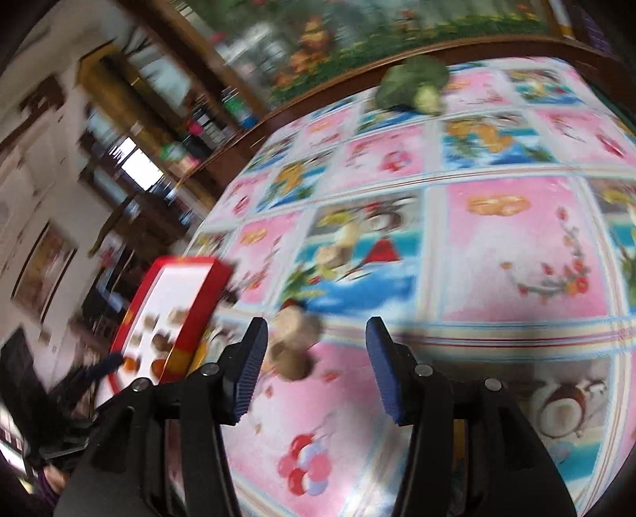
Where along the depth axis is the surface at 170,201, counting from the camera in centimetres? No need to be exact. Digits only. 330
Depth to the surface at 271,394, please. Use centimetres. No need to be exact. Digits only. 16
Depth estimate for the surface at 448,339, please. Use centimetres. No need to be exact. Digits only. 12
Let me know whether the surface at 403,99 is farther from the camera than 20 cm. yes
